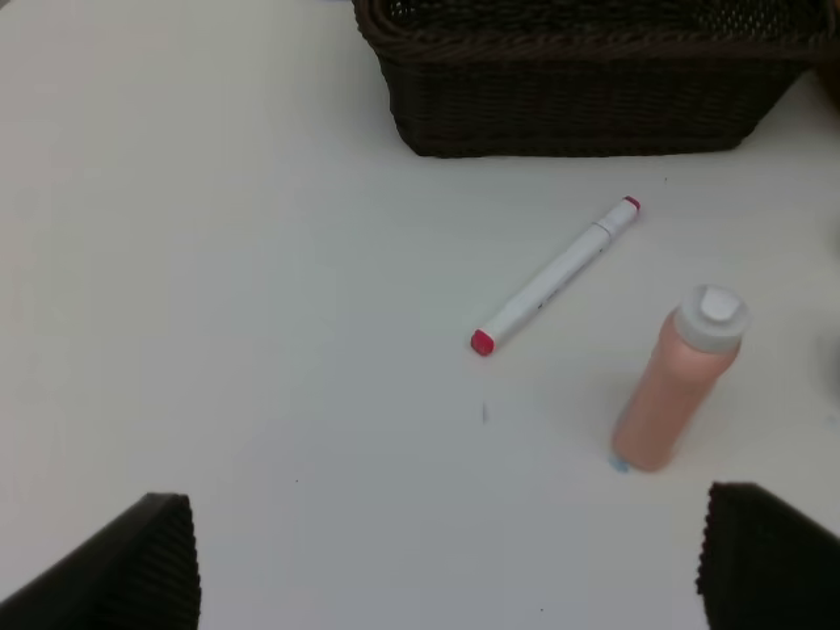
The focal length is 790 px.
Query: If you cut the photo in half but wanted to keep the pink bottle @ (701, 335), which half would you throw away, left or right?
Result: left
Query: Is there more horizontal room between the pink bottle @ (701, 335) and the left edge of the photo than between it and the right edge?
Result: yes
